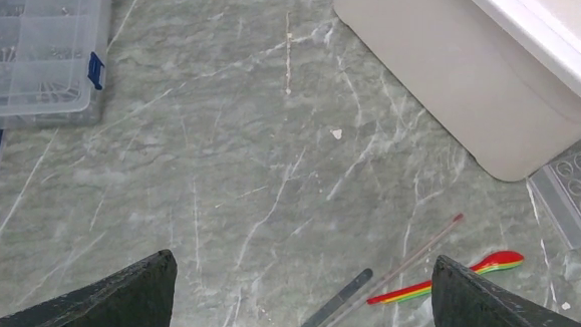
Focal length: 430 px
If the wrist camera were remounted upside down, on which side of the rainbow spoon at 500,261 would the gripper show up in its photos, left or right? Right.
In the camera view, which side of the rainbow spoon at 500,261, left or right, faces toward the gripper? Left.
